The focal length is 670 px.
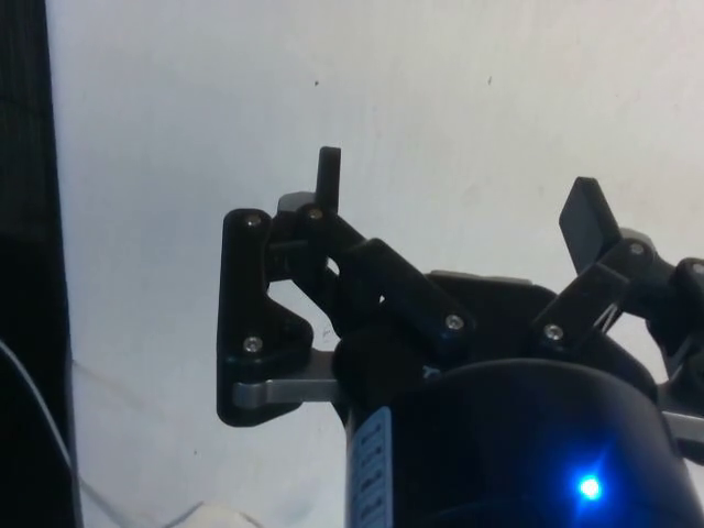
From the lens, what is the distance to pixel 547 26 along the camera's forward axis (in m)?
0.433

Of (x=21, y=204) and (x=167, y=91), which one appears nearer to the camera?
(x=167, y=91)

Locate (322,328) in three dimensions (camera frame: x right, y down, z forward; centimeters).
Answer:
(-2.7, 4.5, 57.6)

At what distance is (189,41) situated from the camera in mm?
453

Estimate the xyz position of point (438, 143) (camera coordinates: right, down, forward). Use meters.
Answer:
(0.060, -0.095, 0.481)

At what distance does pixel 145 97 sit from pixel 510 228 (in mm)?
285

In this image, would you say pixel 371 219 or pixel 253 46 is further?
pixel 371 219

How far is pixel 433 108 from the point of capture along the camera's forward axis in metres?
0.467

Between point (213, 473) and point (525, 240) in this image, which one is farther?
point (213, 473)

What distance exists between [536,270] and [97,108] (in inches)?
13.89

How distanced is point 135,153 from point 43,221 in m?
0.104

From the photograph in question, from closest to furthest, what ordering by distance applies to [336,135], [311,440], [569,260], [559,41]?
[559,41] < [336,135] < [569,260] < [311,440]

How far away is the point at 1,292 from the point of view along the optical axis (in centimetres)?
57.8

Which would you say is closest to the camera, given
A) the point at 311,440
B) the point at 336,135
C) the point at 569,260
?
the point at 336,135

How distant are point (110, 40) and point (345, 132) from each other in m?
0.170

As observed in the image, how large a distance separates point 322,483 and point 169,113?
1.333ft

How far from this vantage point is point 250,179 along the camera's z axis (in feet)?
1.661

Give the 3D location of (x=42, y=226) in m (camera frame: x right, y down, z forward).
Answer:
(-0.249, -0.040, 0.539)

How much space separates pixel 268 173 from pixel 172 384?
0.243 m

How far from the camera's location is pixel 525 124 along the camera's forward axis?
46.9 cm

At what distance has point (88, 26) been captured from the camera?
453mm

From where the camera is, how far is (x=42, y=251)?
55.2cm

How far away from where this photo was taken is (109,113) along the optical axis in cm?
48.5
